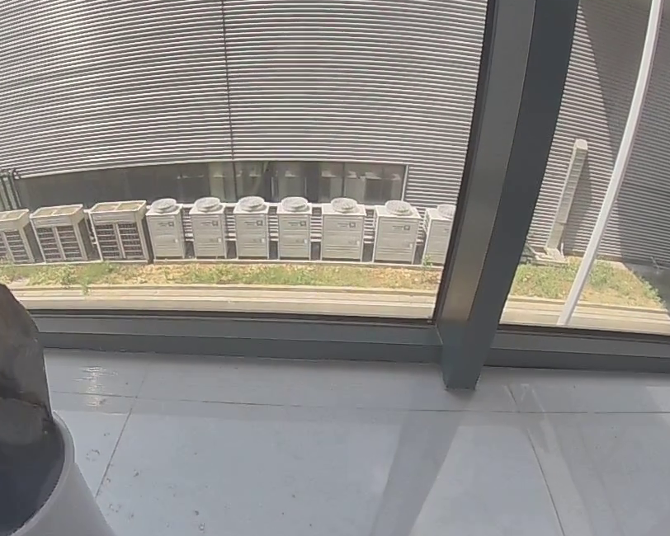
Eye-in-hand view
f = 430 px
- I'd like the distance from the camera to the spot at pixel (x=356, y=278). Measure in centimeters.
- About 94.4 centimeters
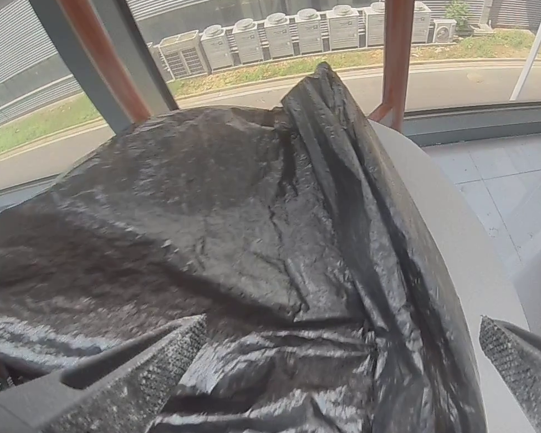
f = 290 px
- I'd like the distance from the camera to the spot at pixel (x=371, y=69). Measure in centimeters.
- About 60.6 centimeters
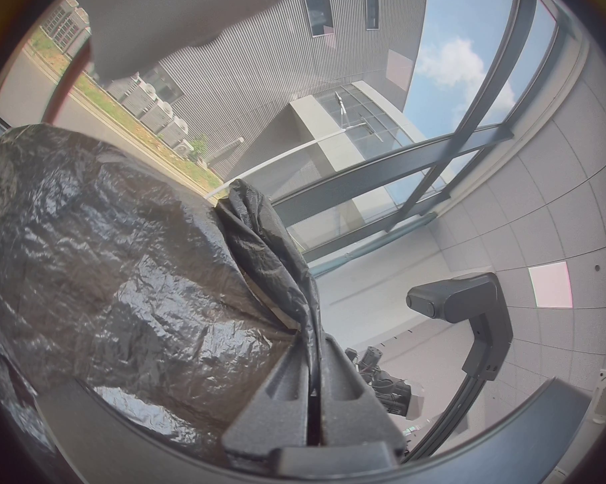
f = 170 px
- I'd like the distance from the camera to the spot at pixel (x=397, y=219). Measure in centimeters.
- About 252.3 centimeters
